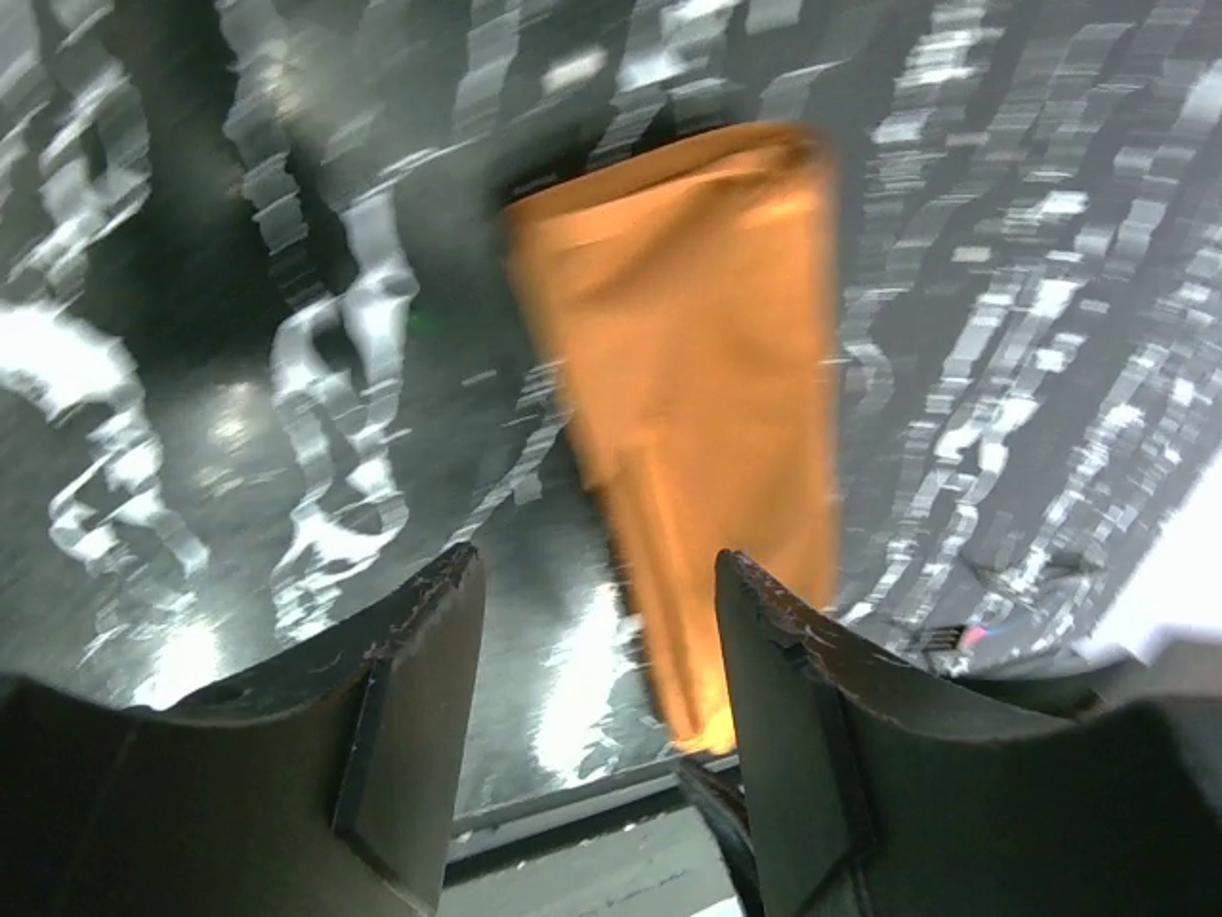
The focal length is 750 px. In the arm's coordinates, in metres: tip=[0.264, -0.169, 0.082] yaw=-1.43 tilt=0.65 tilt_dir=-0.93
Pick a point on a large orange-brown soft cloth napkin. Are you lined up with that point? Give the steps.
Large orange-brown soft cloth napkin: at (673, 272)
Going straight down, the gripper lands at: (465, 422)
Gap right in the image ~ 0.051 m
Gap up in the image ~ 0.037 m
Image right, in the arm's axes = (cos(yaw), sin(yaw)) = (cos(-1.43), sin(-1.43)) = (0.140, -0.990)
Image up, in the arm's axes = (-sin(yaw), cos(yaw)) = (0.990, 0.140)
Move = gap right * image right + gap up * image up = 0.051 * (0.140, -0.990) + 0.037 * (0.990, 0.140) = (0.044, -0.045) m
New position = tip + move = (0.264, -0.169) + (0.044, -0.045) = (0.308, -0.214) m
Distance to move = sqrt(0.044**2 + (-0.045)**2) = 0.063 m
Lined up (within 0.02 m)? 0.063 >= 0.02, so no
